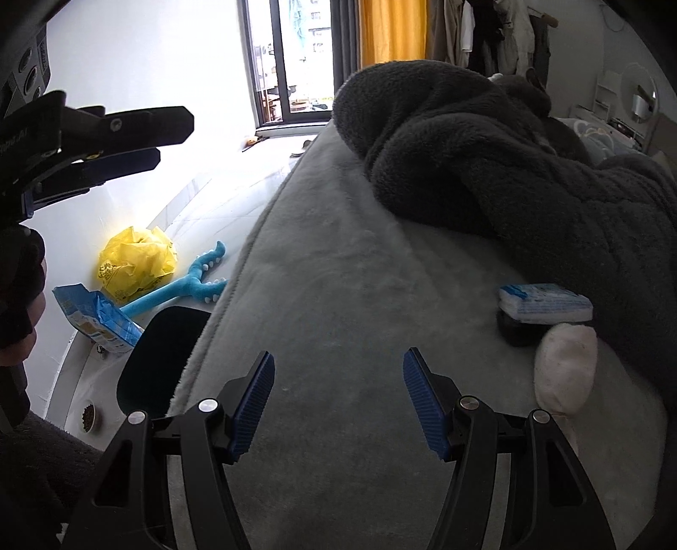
[request] camera to the point at (507, 303) distance pls
Report lengths in cm. Tell me briefly.
[reply] It's roughly 16.1 centimeters from the lens.
[request] Estimate the camera's range to the point at (313, 174). Report lengths in cm. Tell me briefly.
[reply] 34.9 centimeters or so.
[request] How far into the scene is the point at (220, 214), counting from the camera in cm? Tell me briefly.
[reply] Somewhere near 111.0 centimeters.
[request] Which one is more in the foreground, the point at (464, 267) or the point at (255, 176)? Tell me briefly.
[reply] It looks like the point at (464, 267) is nearer.
